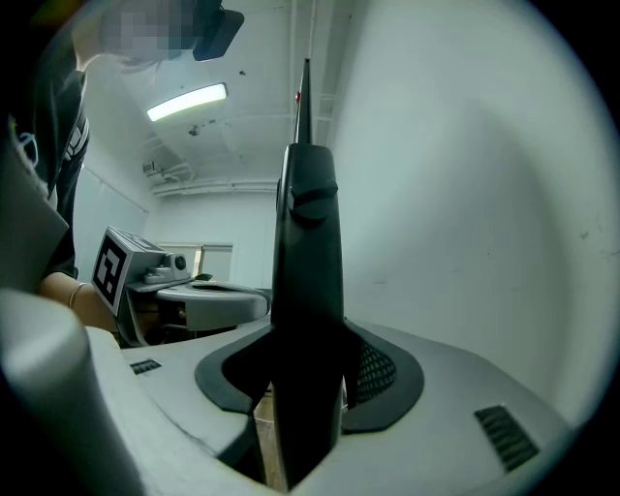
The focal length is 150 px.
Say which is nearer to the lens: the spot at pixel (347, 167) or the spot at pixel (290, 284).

The spot at pixel (290, 284)

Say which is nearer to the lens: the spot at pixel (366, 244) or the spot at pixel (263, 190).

The spot at pixel (366, 244)

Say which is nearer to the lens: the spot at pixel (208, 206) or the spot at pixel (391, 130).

The spot at pixel (391, 130)

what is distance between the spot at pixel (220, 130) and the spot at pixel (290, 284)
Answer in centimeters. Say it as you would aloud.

Two hundred seventy-four centimetres

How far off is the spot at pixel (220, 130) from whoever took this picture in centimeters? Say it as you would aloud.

One hundred sixty-seven centimetres

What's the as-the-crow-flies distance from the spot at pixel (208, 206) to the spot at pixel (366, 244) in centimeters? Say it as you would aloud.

Two hundred seventy-seven centimetres

